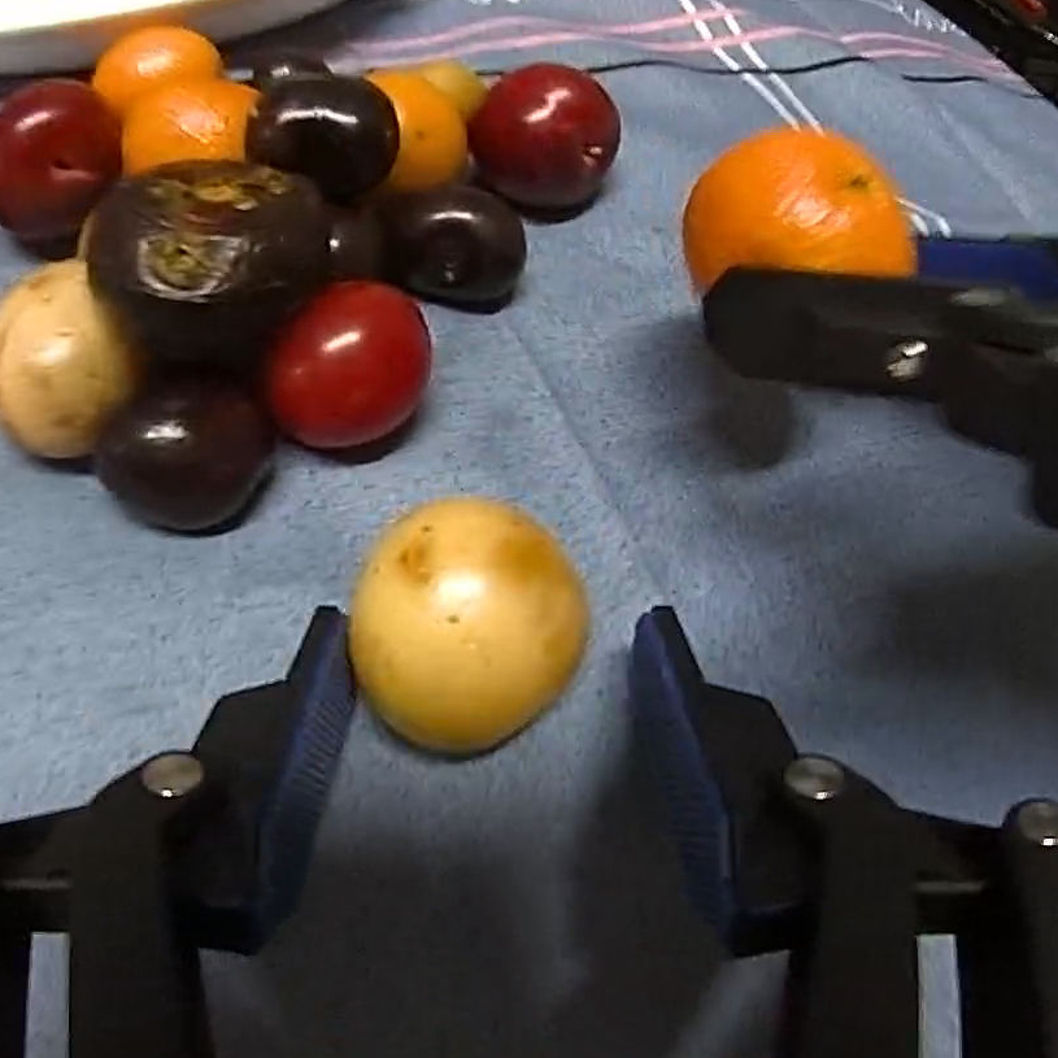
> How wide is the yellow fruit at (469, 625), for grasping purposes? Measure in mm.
34 mm
